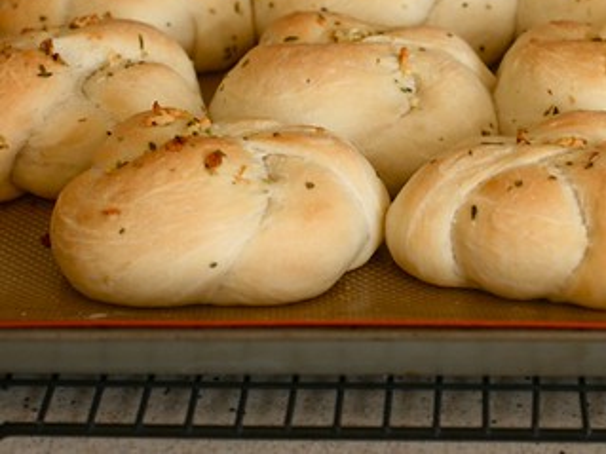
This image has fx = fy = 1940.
At its longest, the baked bread roll at pixel (217,215) measures roughly 90 millimetres.
